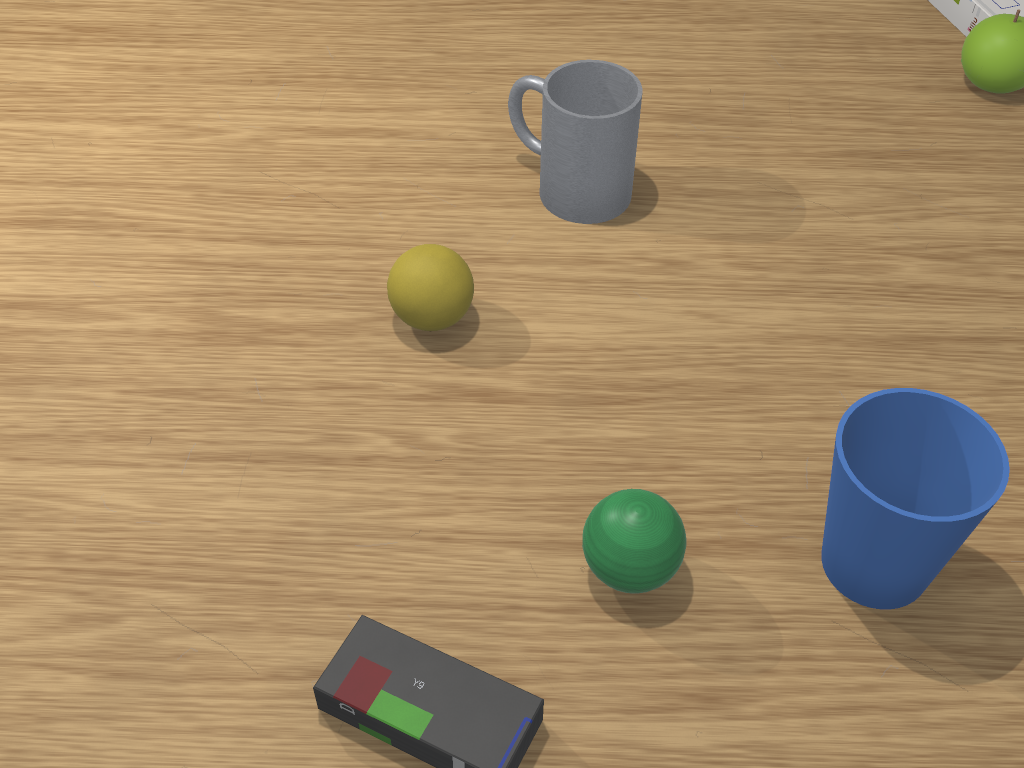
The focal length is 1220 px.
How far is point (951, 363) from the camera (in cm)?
79.4
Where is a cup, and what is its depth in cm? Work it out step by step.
Location: (912, 474)
Edges: (826, 573), (963, 405)
Span in pixels = sqrt((963 - 826)^2 + (573 - 405)^2) = 217 px
True span ≈ 11.9 cm
Distance from the camera = focal length * true span / span in pixels = 1220 * 11.9 / 217 = 66.9 cm
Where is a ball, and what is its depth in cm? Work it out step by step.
Location: (634, 541)
Edges: (597, 504), (670, 577)
Span in pixels = sqrt((670 - 597)^2 + (577 - 504)^2) = 103 px
True span ≈ 5.4 cm
Distance from the camera = focal length * true span / span in pixels = 1220 * 5.4 / 103 = 64.0 cm
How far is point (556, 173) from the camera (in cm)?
85.8
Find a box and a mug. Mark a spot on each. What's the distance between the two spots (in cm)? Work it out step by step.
Box: at (427, 701), depth ≈ 60.7 cm
Mug: at (583, 144), depth ≈ 82.8 cm
Gap across the image ≈ 33.4 cm
Depth gap = 82.8 - 60.7 = 22.1 cm
Straight-line distance = sqrt(gap across the image^2 + depth gap^2) = sqrt(33.4^2 + 22.1^2) = 40.0 cm
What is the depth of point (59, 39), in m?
1.031
